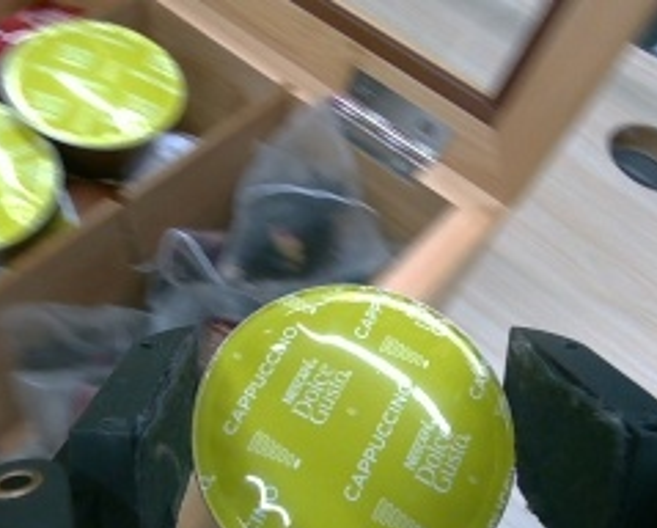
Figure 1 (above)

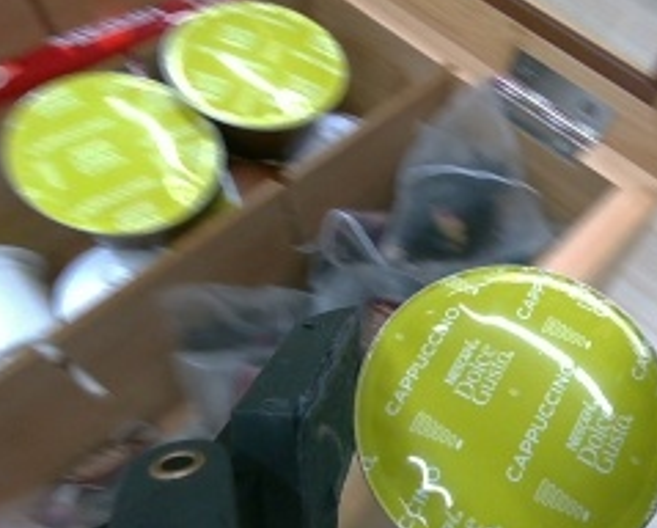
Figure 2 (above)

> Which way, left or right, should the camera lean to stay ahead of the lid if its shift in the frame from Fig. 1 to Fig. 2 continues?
Right
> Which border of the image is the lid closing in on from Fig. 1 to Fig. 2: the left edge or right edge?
Right edge
